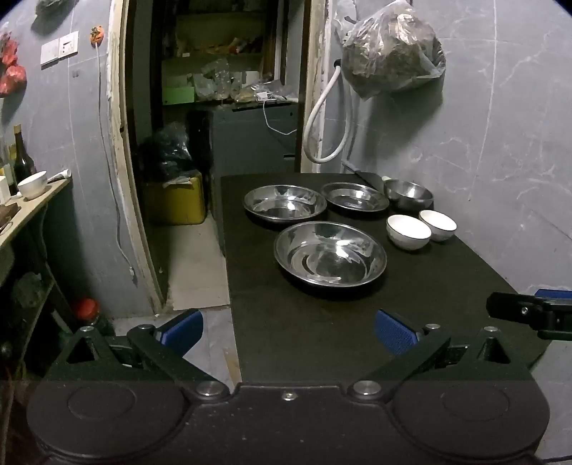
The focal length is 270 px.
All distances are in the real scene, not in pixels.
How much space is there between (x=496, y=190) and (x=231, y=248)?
1.687 ft

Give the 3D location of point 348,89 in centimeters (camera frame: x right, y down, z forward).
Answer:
(21.9, -57.6, 85.1)

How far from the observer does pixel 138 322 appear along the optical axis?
3.808 ft

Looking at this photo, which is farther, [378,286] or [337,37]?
[337,37]

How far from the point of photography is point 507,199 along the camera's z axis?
1.223 ft

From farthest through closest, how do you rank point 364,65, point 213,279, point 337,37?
point 213,279
point 337,37
point 364,65

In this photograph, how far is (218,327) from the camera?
1.202 m

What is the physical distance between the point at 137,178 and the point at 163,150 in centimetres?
82.6

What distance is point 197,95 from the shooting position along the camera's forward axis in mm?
1742

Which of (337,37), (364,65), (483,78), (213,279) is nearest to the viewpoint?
(483,78)

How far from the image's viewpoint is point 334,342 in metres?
0.286

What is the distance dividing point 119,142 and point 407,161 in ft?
3.137

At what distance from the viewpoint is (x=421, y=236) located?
1.445 feet

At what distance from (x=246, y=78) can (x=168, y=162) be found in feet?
3.107

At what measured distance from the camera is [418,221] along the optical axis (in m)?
0.475

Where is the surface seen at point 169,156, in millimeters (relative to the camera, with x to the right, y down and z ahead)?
(-835, -617, 1662)

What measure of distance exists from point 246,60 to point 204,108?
1.777 feet

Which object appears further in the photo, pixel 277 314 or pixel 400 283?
pixel 400 283

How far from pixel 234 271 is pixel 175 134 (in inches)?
69.72

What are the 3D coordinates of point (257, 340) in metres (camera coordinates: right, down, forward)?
(-0.035, 0.107, 0.282)

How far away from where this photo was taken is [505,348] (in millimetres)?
63

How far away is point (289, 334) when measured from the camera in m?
0.292

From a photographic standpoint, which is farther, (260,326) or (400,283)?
(400,283)
